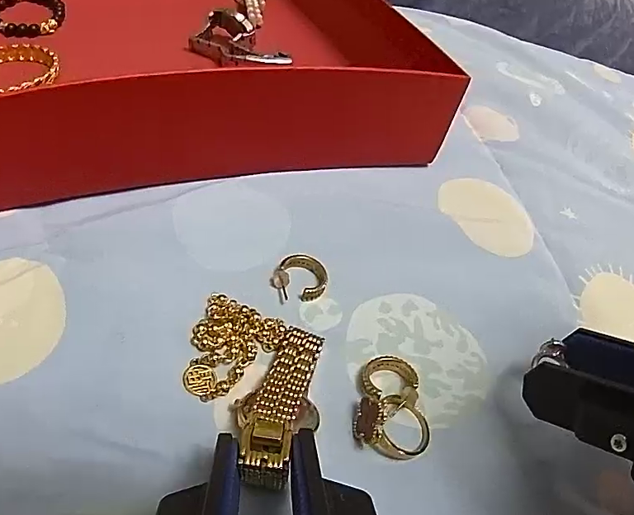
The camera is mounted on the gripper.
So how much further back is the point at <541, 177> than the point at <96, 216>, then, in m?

0.09

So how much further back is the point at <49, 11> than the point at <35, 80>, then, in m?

0.07

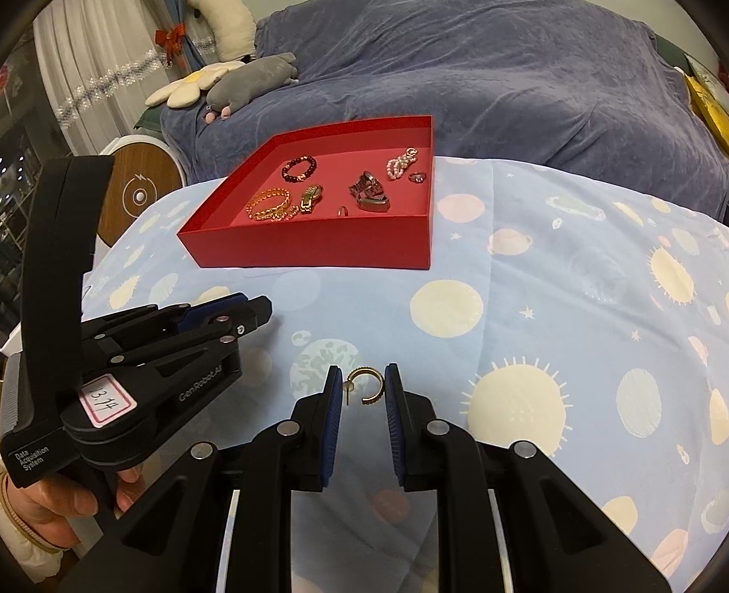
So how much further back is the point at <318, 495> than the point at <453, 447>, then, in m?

0.06

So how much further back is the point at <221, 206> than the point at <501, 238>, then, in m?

0.08

